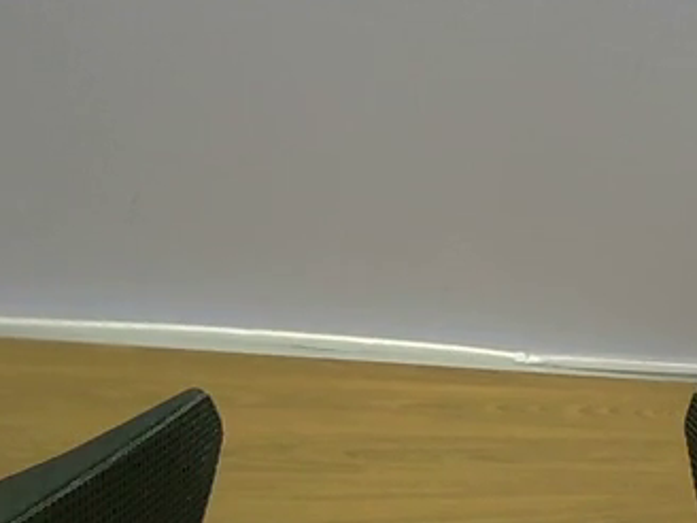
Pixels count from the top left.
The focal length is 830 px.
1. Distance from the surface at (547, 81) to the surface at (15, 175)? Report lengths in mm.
478 mm
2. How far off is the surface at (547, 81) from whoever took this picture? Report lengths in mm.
765 mm
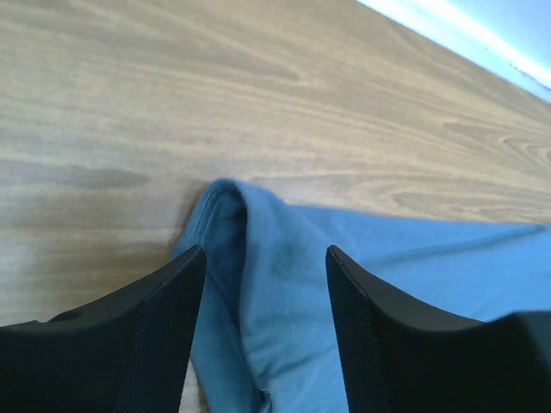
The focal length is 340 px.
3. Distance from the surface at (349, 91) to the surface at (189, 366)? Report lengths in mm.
202 mm
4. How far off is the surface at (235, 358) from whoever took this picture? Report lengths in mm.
184 mm
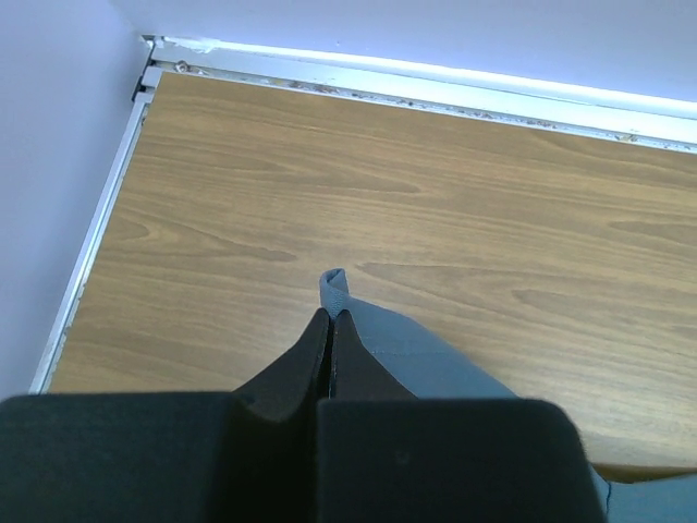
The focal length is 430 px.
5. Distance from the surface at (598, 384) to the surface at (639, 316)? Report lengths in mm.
60 mm
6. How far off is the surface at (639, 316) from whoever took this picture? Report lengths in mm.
314 mm
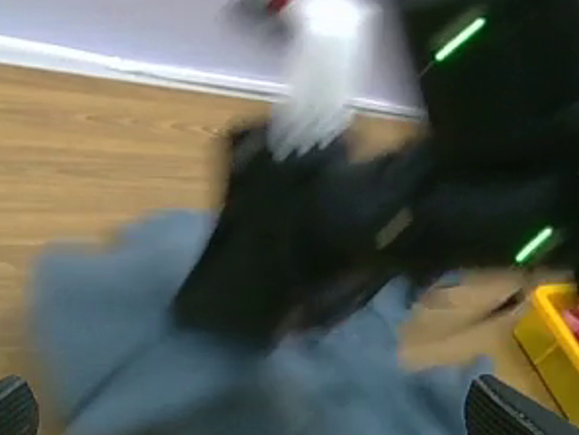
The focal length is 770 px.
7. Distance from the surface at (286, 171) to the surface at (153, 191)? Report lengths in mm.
424 mm
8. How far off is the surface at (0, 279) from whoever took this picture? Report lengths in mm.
573 mm
